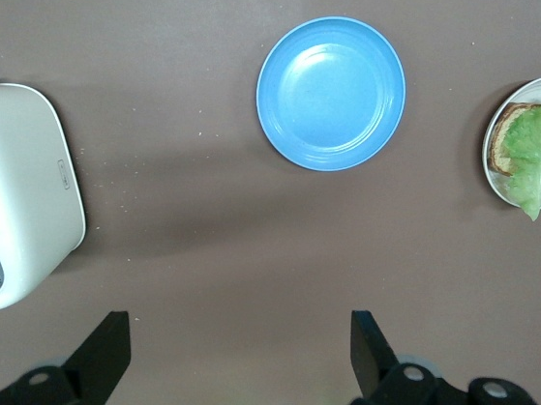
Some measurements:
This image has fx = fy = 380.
If a printed copy of the photo were rotated by 180 degrees once, where would the toaster be, left or right?
right
Is the right half of the image free of the toaster?
yes
